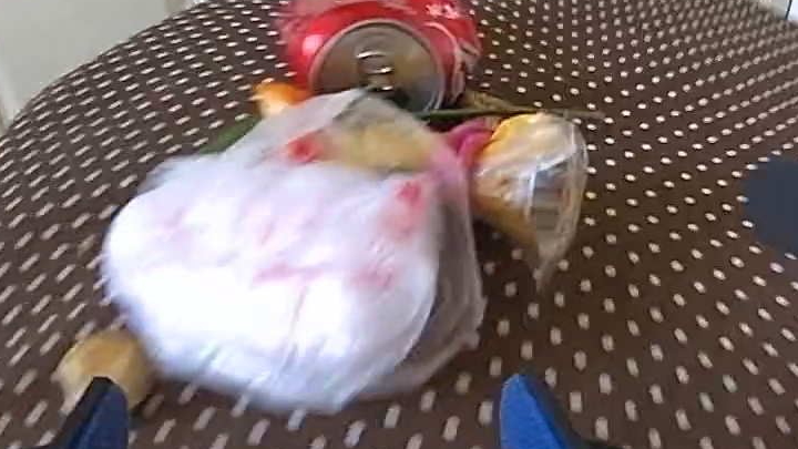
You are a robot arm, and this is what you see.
The width across the white plastic bag at <284, 267> works out to 9.9 cm.
